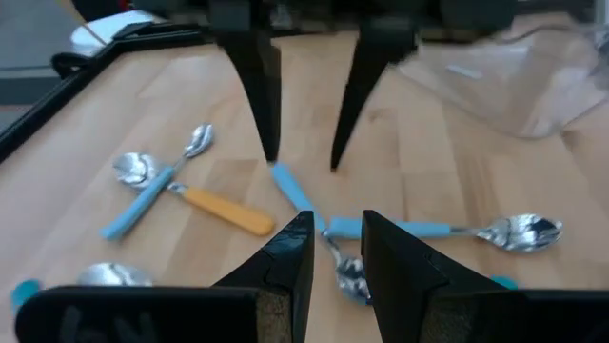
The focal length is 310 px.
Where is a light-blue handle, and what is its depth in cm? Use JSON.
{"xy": [112, 232], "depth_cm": 26.9}
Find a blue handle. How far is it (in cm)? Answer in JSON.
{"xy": [345, 227], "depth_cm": 24.0}
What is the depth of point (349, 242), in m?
0.238
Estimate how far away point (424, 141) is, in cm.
29.8
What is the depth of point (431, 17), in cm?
13.8
